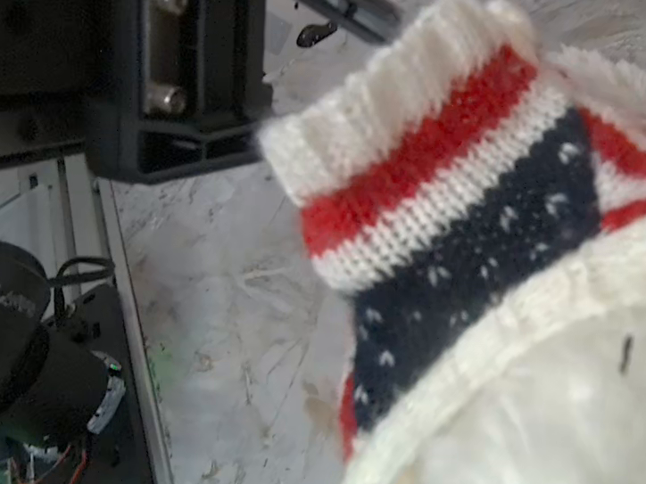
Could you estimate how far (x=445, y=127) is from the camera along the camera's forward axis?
4.68 inches

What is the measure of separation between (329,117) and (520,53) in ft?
0.136

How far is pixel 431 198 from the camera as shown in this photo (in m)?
0.118

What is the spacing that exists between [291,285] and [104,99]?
323 mm

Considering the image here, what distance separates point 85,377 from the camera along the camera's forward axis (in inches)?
18.08

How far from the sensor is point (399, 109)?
0.119 meters

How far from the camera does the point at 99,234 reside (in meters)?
0.616

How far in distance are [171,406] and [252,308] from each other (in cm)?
7.9

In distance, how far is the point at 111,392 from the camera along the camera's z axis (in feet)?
1.546

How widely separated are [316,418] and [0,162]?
0.280 m

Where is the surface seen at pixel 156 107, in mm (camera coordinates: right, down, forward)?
(-35, -29, 154)

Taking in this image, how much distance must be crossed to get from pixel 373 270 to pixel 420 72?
0.124 feet

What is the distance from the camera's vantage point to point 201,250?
1.778 feet

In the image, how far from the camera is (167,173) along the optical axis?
0.522ft

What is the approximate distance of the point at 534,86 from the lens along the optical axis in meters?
0.117

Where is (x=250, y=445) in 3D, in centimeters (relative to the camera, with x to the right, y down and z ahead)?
(-4.0, 12.0, 41.2)

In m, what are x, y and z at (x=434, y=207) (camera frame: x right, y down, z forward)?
(0.022, -0.006, 0.117)
